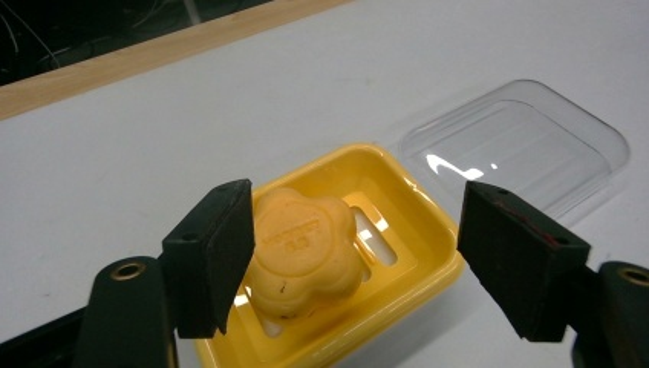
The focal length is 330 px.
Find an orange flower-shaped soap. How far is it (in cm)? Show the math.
Pixel: (305, 269)
Endpoints: (304, 197), (304, 316)
Size in pixels = 316 - 197 = 119 px
Actual size ≈ 5.4 cm
Depth = focal length * actual size / size in pixels = 330 * 5.4 / 119 = 15.0 cm
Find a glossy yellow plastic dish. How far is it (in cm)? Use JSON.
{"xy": [358, 175], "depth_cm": 20.2}
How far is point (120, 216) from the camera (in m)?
0.214
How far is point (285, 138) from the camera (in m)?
0.249
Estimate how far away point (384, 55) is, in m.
0.303
